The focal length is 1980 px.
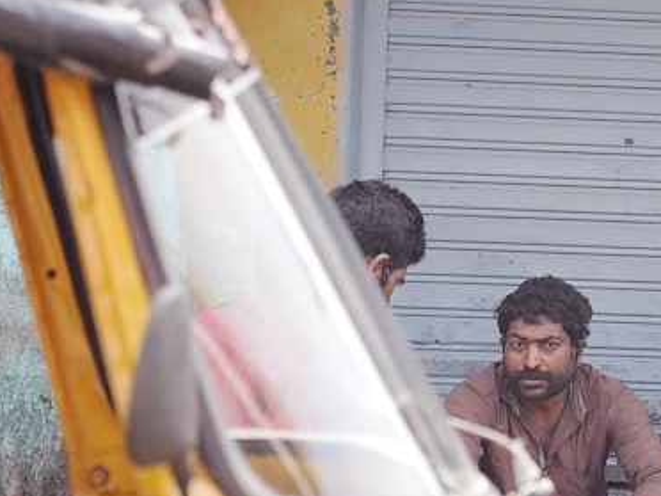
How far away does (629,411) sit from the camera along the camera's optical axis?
5.53 metres

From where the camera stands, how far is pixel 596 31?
624 centimetres

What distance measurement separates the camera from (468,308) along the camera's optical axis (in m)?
6.27

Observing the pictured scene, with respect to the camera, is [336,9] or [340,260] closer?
[340,260]

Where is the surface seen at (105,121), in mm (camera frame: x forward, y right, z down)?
(2334, -259, -146)

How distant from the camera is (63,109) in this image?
7.69ft

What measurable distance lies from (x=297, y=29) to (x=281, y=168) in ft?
12.8

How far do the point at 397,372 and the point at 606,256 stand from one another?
3.91 meters

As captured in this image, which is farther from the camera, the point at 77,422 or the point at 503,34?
the point at 503,34

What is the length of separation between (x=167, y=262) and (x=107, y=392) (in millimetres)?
383

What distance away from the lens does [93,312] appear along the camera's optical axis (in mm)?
2516

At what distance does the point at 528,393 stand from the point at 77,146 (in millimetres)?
3229

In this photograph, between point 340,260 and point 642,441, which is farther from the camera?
point 642,441

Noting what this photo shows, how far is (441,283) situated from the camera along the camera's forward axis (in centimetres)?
628

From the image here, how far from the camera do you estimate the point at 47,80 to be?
2.37m

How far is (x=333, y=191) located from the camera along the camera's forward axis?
5625 mm

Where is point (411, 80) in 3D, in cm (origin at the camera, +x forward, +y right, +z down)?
(629, 26, -53)

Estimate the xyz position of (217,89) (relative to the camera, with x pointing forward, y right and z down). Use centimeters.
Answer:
(238, -13, -19)

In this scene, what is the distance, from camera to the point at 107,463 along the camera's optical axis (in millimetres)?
2773

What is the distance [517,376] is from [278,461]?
10.3 ft

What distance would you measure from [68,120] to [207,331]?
0.99 feet
